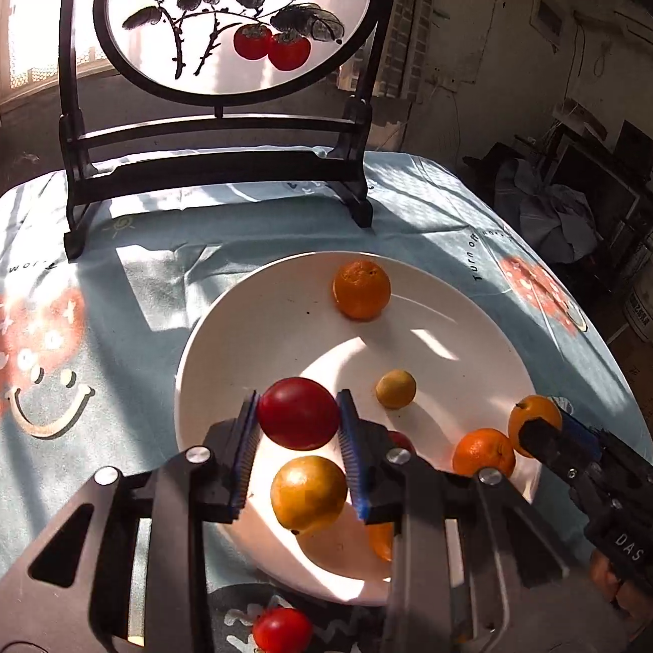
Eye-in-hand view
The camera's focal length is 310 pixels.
Considering only the small yellow fruit near (396, 391) and the red tomato near (298, 413), is the red tomato near (298, 413) in the background or the foreground?

the foreground

After releasing the red tomato near (298, 413), which way in the camera image should the wrist move to get to the small yellow fruit near (396, 391), right or left?

right

Looking at the front of a transparency of this image, is the small yellow fruit near (396, 391) on the right or left of the red fruit near (287, 53)?

right

Assuming they are the same real size, which would fill less of this camera's frame, the red tomato near (298, 413) or the red fruit near (287, 53)?

the red fruit

A curtain is lowered over the photo from its top edge. Which of the red fruit near (287, 53) or the small yellow fruit near (396, 391) gets covered first?

the red fruit

